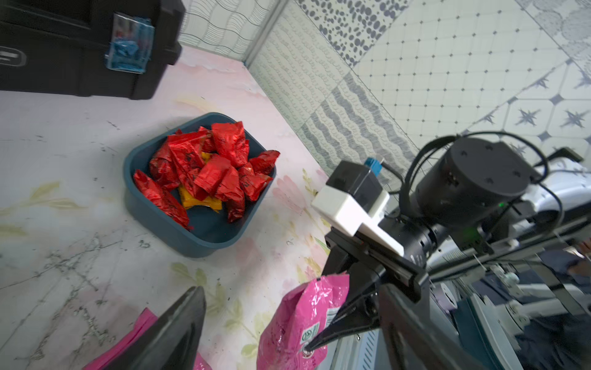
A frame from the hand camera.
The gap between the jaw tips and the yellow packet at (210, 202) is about 255 millimetres.
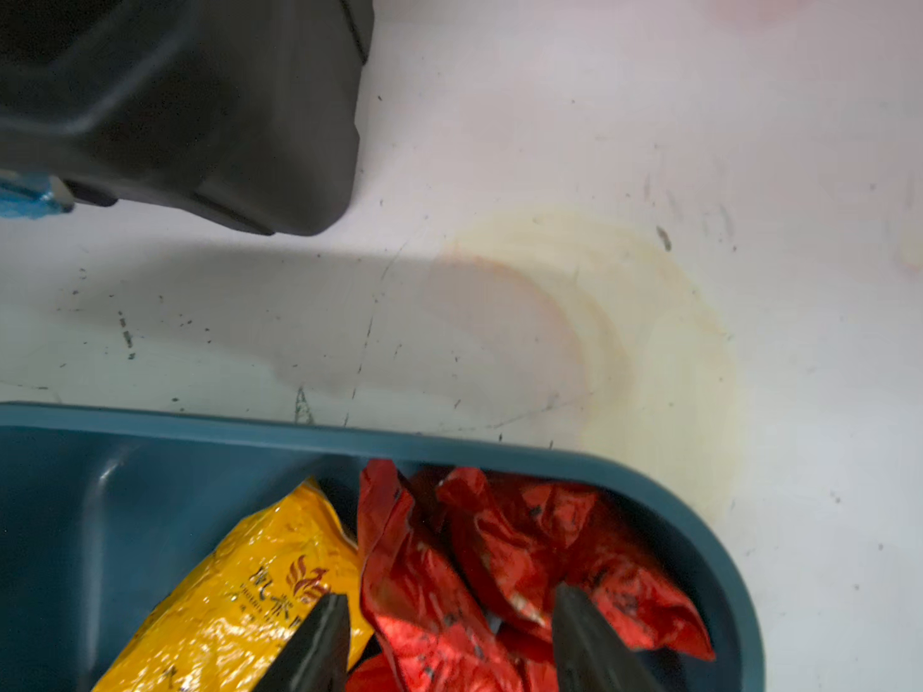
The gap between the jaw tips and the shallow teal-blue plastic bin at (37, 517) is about 168 millimetres.
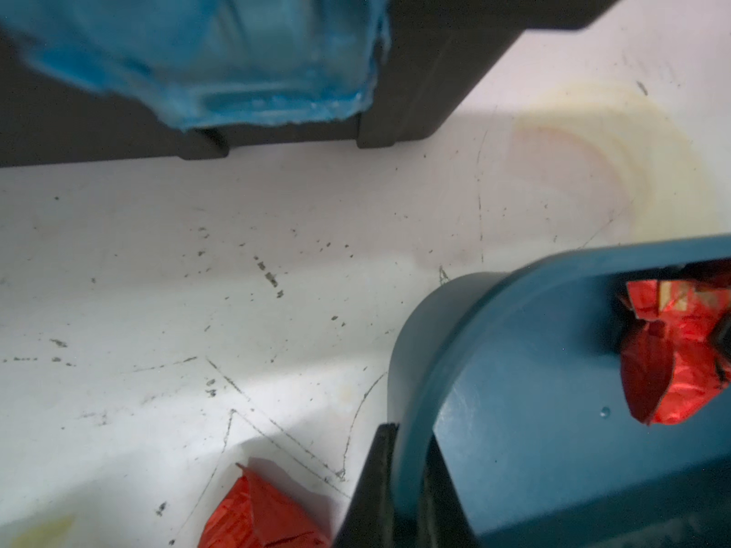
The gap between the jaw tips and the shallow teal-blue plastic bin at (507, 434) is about 77 millimetres.
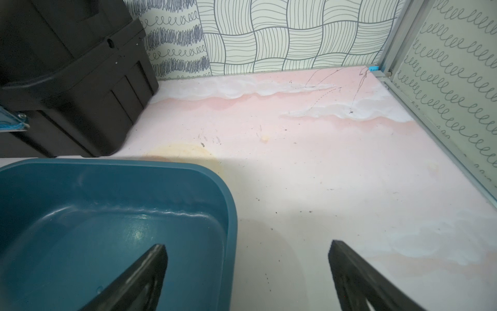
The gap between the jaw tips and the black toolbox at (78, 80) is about 233 millimetres.
